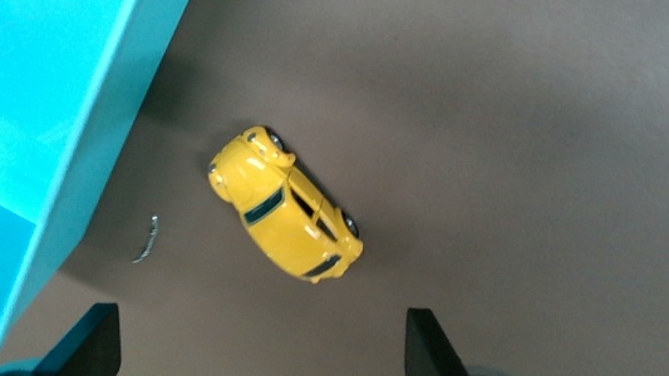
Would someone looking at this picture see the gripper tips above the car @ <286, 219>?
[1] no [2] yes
[1]

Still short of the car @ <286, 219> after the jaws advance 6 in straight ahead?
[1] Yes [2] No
[2]

